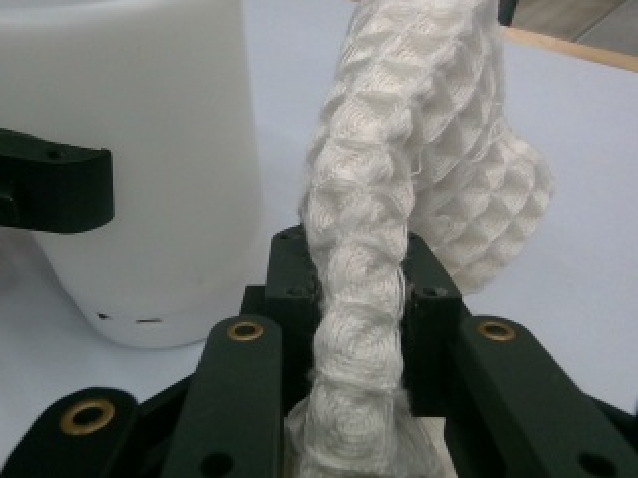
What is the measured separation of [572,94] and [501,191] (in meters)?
0.24

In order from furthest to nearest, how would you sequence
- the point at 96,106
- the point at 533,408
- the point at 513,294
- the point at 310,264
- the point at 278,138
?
1. the point at 278,138
2. the point at 513,294
3. the point at 96,106
4. the point at 310,264
5. the point at 533,408

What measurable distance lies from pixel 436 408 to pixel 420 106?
58 mm

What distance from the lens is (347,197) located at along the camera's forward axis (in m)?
0.08

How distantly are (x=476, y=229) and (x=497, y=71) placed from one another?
45 mm

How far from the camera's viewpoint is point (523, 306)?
183mm

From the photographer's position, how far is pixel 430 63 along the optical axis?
0.09m

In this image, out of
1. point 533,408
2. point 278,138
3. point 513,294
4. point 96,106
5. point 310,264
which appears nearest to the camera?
point 533,408

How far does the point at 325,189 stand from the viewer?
8.2 centimetres

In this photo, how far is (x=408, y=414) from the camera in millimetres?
82

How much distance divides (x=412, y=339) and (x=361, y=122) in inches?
1.64

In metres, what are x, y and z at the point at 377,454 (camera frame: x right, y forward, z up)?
(0.009, 0.069, -0.034)

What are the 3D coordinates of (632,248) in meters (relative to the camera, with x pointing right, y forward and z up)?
(0.146, 0.206, -0.004)

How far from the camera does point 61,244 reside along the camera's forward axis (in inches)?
5.52

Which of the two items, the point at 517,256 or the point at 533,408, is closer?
the point at 533,408

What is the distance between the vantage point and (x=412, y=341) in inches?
3.14

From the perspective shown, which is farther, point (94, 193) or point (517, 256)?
point (517, 256)

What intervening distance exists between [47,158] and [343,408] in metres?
0.10

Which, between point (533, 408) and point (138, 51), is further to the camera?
point (138, 51)

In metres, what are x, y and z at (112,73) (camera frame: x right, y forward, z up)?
(-0.052, 0.108, 0.041)

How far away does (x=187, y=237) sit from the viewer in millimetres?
148

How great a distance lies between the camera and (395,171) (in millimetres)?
84

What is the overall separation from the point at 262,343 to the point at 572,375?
0.14 meters
